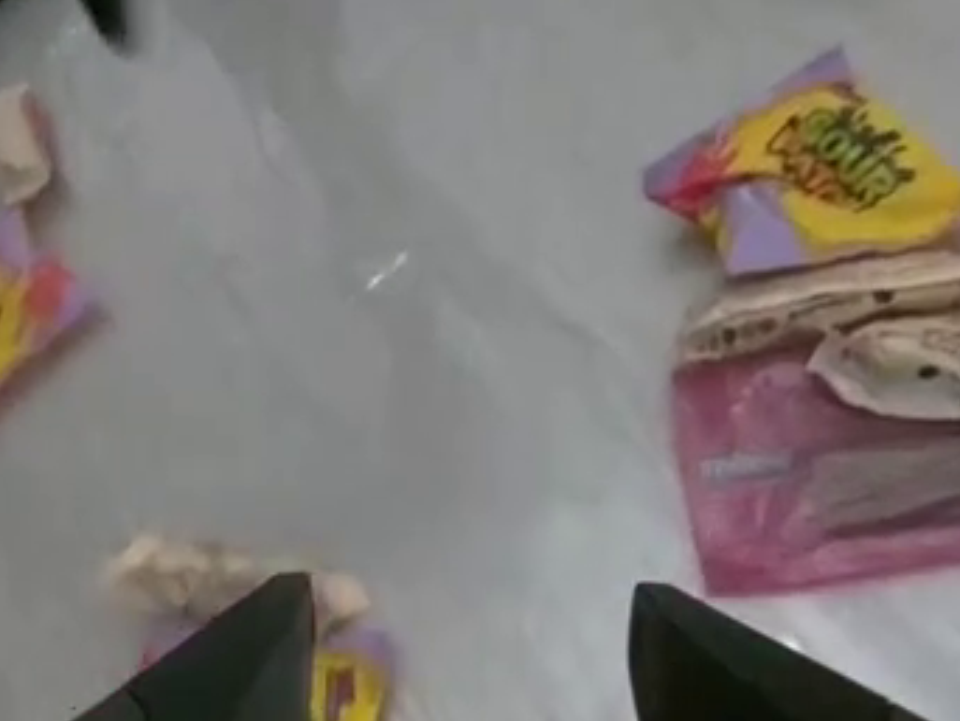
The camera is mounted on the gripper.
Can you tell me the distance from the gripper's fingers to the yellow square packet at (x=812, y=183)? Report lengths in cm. Around 21.3 cm, I'd say.
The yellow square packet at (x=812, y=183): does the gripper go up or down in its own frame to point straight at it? The gripper should go up.
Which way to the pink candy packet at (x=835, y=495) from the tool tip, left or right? Right, judging by the image.
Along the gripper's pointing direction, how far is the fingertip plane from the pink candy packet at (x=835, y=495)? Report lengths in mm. Roughly 119 mm.
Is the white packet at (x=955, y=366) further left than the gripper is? No
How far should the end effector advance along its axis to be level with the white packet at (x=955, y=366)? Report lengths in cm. 12.3 cm in the pointing direction.
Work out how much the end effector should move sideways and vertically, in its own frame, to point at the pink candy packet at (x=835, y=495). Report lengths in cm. It's 10.3 cm right and 3.6 cm down in the gripper's frame.
